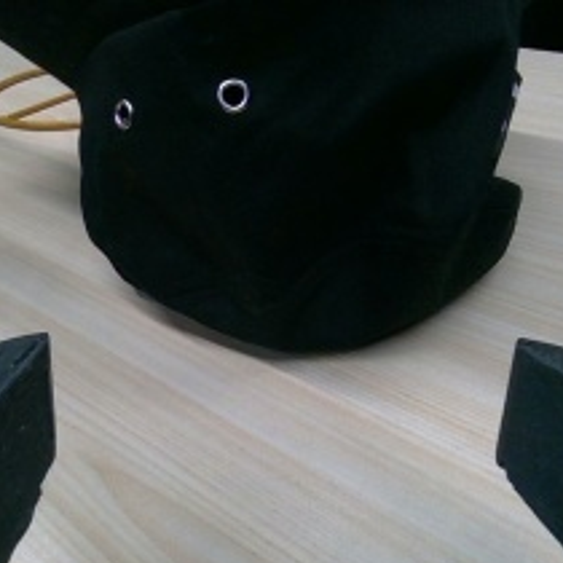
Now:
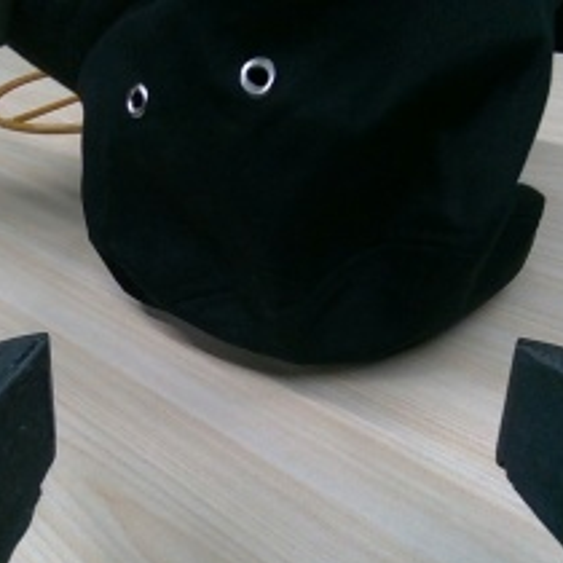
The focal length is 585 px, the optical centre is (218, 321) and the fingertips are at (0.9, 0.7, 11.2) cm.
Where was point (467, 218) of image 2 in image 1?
[437, 214]
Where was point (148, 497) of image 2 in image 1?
[138, 468]
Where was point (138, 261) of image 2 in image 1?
[131, 259]
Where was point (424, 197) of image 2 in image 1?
[395, 196]
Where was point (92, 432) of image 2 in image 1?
[85, 410]
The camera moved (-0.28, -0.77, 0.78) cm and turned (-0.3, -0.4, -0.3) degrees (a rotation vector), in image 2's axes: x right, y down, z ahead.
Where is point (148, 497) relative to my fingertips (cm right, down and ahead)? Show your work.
Match in image 1: (138, 468)
Lens distortion: small
Without the rotation = (138, 468) rotated by (0.3, 0.4, 0.3) degrees = (141, 464)
Parallax in y = 464 - 497 = -33 px
Pixels from centre = 464 - 321 = 143 px
Depth = (focal length * move down - pixels from centre * move ahead) / parallax = (585 * (-0.77) - 143 * 0.78) / (-33) = (-450.45 - 111.54) / (-33) = -561.99 / (-33) = 17.0 cm
Right of the camera = (x - centre x) * depth / focal length = (148 - 218) * 17.0 / 585 = -2.0 cm
Down from the camera = (y - centre y) * depth / focal length = (497 - 321) * 17.0 / 585 = 5.1 cm
From the fingertips = (right, down, depth) - fingertips = (-2.0, 5.1, 17.0) - (0.9, 0.7, 11.2) = (-2.9, 4.4, 5.8) cm
Would closing now pinch that exact spot? no
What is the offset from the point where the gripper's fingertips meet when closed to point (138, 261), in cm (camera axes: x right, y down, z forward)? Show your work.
Match in image 1: (131, 259)
Lens distortion: small
Without the rotation = (131, 259) rotated by (0.3, 0.4, 0.3) degrees = (135, 256)
Parallax in y = 256 - 261 = -5 px, too small to triangulate
Estimated depth ~ 20.7 cm
Right of the camera = (x - centre x) * depth / focal length = (138 - 218) * 20.7 / 585 = -2.8 cm
Down from the camera = (y - centre y) * depth / focal length = (261 - 321) * 20.7 / 585 = -2.1 cm
From the fingertips = (right, down, depth) - fingertips = (-2.8, -2.1, 20.7) - (0.9, 0.7, 11.2) = (-3.7, -2.8, 9.5) cm
Would closing now pinch that exact spot? no
